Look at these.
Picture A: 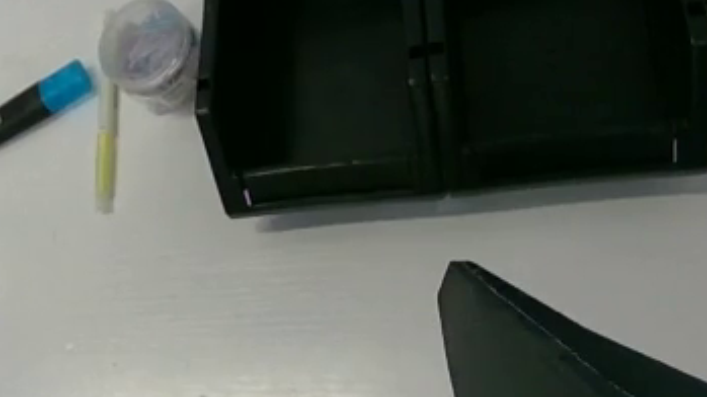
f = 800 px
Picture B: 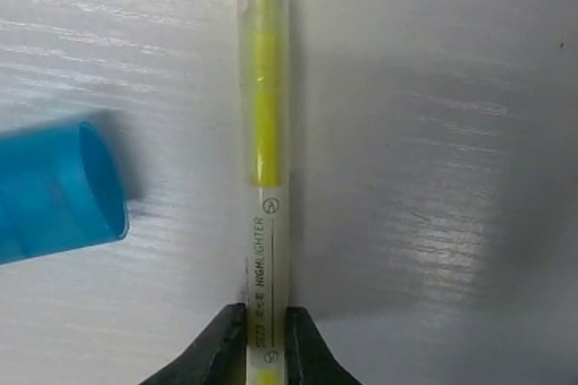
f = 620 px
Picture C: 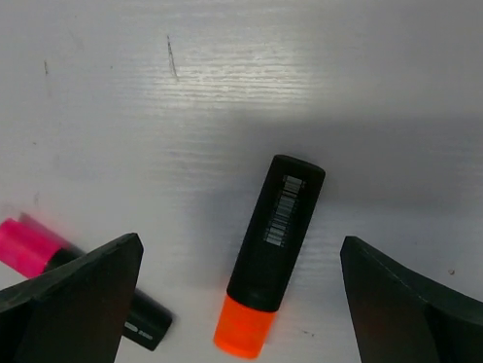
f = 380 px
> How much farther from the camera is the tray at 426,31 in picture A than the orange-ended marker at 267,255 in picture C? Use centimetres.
21.0 cm
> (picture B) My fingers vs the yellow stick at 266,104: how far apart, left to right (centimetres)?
right: 0.1 cm
